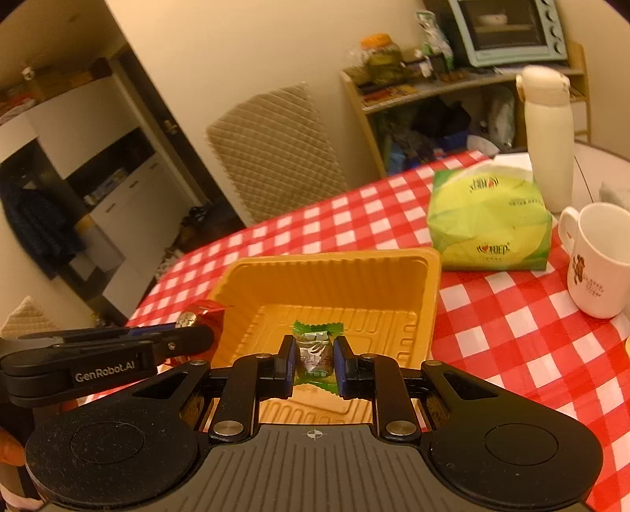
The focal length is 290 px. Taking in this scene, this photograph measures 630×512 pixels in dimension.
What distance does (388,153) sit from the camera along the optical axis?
3.073 ft

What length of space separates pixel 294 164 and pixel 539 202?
0.957 m

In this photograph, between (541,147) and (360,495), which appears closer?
(360,495)

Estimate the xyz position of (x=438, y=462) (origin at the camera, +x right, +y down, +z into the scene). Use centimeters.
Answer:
(2.4, 3.6, 4.4)

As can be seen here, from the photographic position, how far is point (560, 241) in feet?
0.835

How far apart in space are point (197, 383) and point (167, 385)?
0.011 metres

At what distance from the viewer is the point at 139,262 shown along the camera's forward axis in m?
2.181

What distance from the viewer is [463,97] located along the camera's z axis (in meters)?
0.935

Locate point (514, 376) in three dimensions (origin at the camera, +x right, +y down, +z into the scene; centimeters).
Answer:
(17.3, 9.0, 20.0)

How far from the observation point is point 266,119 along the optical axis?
37.66 inches

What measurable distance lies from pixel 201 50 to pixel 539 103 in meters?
1.238

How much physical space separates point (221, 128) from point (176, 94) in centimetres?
37.3

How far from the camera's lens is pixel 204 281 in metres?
0.523

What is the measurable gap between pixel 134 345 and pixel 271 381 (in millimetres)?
81

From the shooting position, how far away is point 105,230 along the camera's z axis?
186.0 cm

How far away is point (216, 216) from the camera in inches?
111.99

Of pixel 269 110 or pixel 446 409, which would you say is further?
pixel 269 110

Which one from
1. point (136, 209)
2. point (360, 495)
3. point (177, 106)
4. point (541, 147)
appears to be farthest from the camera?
point (136, 209)

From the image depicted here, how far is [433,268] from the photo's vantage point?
0.797 ft

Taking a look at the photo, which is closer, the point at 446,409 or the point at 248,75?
the point at 446,409

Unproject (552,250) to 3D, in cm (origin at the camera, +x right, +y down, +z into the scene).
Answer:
(27.2, -2.5, 25.5)

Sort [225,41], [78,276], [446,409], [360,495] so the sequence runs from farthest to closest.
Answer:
[78,276] > [225,41] > [446,409] > [360,495]

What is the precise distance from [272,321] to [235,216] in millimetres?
2488
